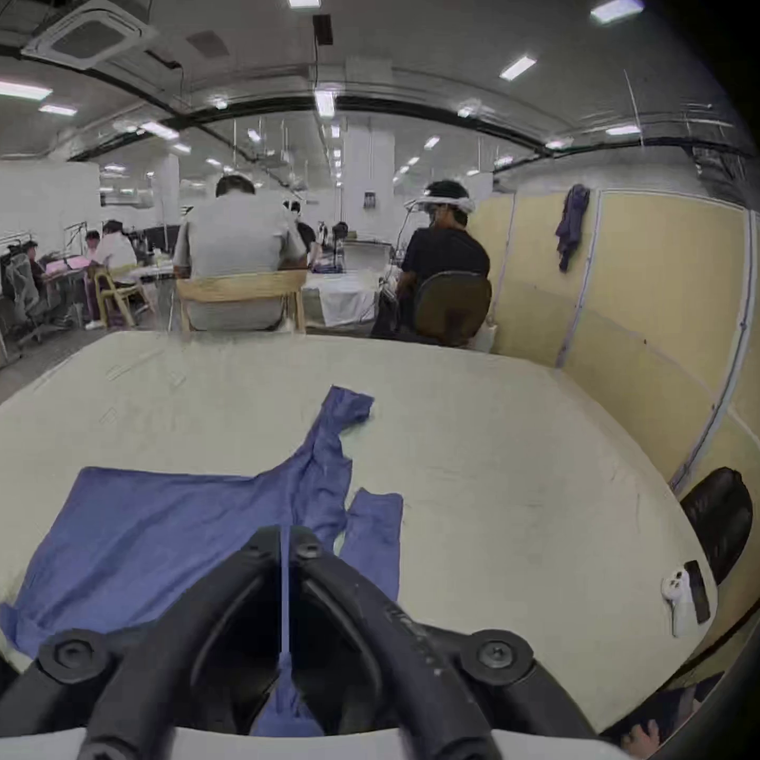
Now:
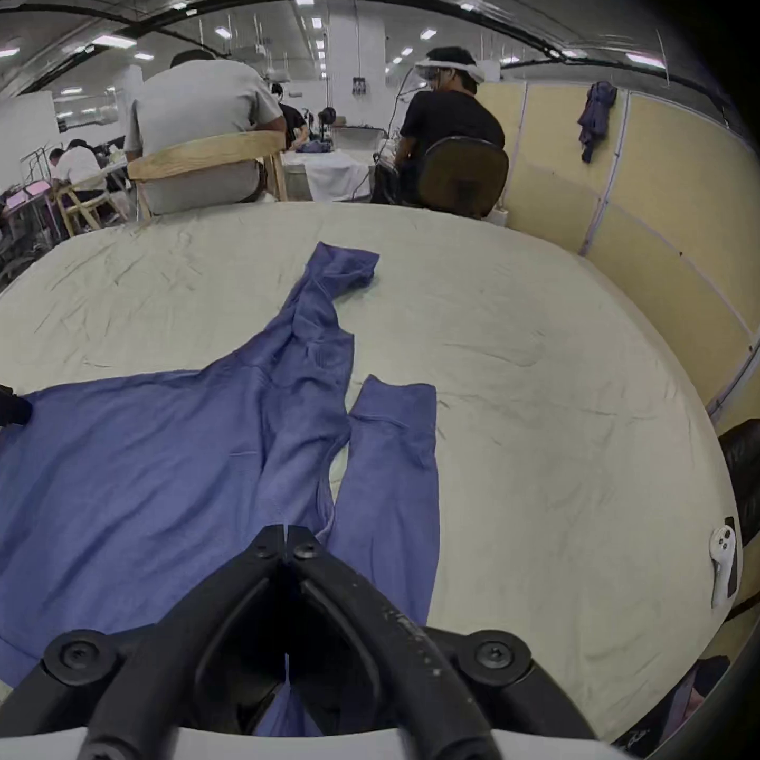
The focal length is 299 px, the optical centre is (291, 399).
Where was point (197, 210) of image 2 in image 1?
[231, 332]
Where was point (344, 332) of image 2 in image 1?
[346, 458]
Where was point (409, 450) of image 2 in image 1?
[382, 533]
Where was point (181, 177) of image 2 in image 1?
[222, 302]
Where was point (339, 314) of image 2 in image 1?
[342, 445]
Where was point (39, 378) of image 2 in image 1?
[114, 459]
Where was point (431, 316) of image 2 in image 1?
[407, 445]
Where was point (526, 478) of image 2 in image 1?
[463, 551]
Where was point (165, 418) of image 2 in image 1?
[227, 505]
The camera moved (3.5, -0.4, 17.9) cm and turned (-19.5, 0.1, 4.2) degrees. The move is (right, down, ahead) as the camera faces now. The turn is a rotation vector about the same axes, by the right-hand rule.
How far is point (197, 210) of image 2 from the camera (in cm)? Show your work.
Match in image 1: (231, 332)
Lens distortion: too large to triangulate
Depth by eye ≈ 79.5 cm
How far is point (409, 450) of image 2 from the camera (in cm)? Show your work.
Match in image 1: (382, 533)
Lens distortion: too large to triangulate
Depth by eye ≈ 24.6 cm
